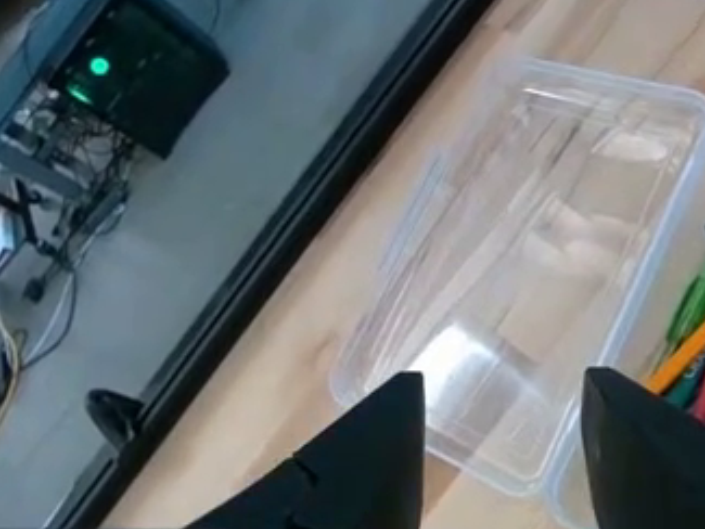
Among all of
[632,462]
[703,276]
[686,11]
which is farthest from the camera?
[686,11]

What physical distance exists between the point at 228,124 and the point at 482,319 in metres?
2.294

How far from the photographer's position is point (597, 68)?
0.417 meters

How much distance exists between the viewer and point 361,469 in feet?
0.236

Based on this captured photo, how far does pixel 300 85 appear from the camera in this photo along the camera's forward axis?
236.9 cm

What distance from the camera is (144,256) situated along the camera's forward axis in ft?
8.348

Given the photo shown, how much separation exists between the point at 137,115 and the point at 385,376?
2.493 meters

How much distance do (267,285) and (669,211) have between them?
0.965 feet

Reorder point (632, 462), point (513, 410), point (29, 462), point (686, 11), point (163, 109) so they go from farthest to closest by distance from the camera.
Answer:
1. point (163, 109)
2. point (29, 462)
3. point (686, 11)
4. point (513, 410)
5. point (632, 462)

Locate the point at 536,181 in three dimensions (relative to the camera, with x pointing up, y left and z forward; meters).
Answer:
(0.050, -0.111, 0.410)

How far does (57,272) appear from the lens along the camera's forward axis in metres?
2.933

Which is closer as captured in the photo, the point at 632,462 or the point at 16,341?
the point at 632,462

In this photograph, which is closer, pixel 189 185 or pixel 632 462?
pixel 632 462

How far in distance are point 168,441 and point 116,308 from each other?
2074mm

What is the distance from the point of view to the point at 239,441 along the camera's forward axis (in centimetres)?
48.3

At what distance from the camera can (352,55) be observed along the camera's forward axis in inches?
88.61

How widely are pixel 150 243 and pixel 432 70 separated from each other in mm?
2167

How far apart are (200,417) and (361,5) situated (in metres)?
2.070

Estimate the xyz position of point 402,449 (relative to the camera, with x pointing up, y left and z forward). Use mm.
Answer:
(-21, -6, 80)

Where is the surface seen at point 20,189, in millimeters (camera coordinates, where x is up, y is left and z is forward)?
(318, 1403, 3209)

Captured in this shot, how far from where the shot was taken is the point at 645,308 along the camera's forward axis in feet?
1.070

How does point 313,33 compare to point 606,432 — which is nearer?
point 606,432

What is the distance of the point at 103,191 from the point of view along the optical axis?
2.946 metres
